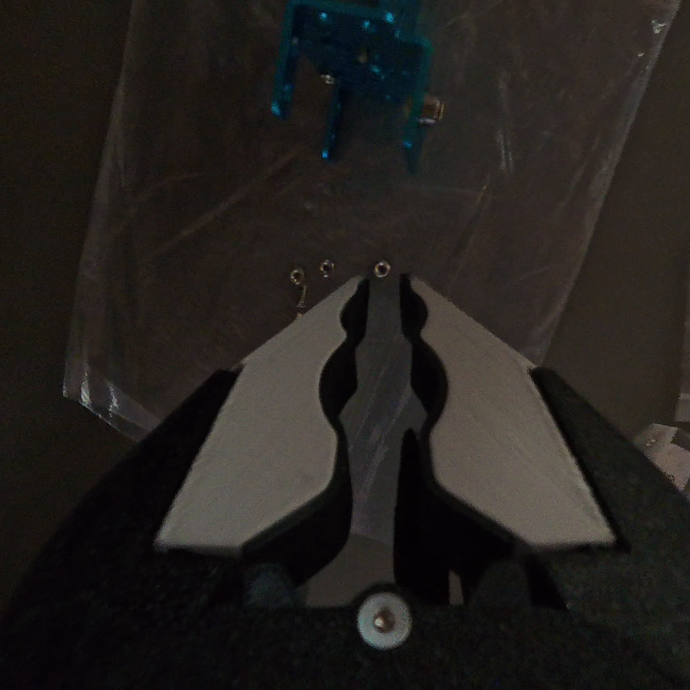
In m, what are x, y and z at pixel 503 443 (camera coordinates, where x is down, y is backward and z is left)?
(0.017, -0.076, -0.028)

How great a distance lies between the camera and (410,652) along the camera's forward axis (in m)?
0.050

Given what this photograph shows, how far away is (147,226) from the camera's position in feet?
0.587

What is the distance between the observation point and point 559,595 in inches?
2.22

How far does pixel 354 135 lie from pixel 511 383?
0.359 ft

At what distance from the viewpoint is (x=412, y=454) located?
17.3 centimetres

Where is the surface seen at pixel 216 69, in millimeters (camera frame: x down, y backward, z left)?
(-97, -163, 44)

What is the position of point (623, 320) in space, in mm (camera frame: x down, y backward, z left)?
(-9, -148, -96)

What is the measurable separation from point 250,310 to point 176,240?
3.8cm

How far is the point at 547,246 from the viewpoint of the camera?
5.87 inches

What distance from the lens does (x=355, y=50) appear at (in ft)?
0.378

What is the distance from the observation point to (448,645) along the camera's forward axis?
50 millimetres

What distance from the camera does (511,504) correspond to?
0.067 m

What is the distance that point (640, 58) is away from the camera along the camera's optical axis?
0.436ft
